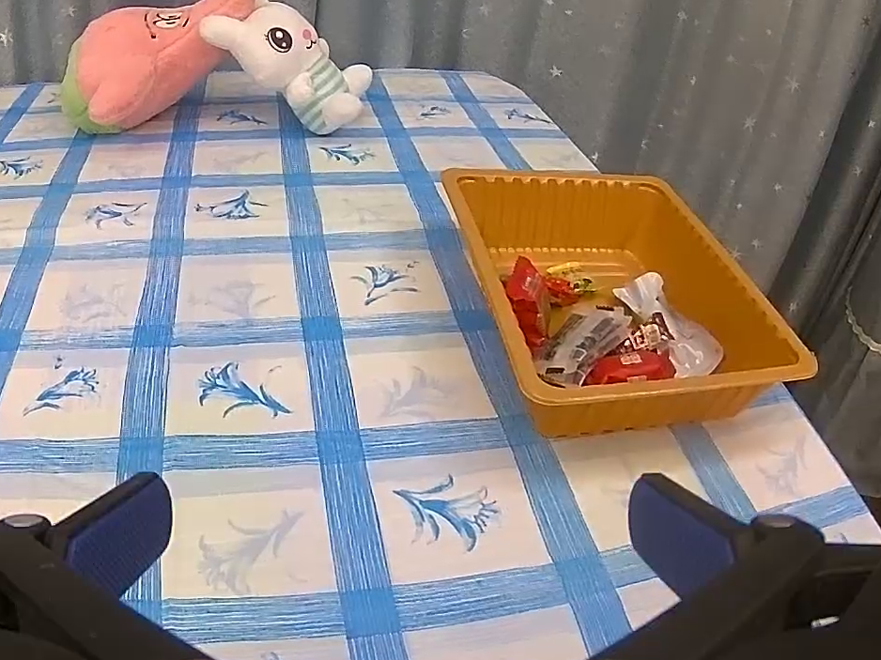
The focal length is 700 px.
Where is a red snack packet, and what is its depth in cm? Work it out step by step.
Location: (526, 293)
Edges: (515, 263), (546, 337)
Apparent size = √((546 - 515)² + (337 - 263)²) = 80 px
Physical size ≈ 5.5 cm
Distance from the camera = focal length × physical size / apparent size = 700 × 5.5 / 80 = 48.1 cm
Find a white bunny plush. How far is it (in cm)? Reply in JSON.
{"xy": [276, 42], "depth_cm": 67.1}
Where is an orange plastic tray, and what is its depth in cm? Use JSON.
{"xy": [615, 224], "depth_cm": 60.8}
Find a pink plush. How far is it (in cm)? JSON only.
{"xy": [135, 59], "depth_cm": 65.7}
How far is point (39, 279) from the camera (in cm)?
50.6
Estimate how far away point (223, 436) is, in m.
0.411
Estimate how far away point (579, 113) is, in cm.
108.9
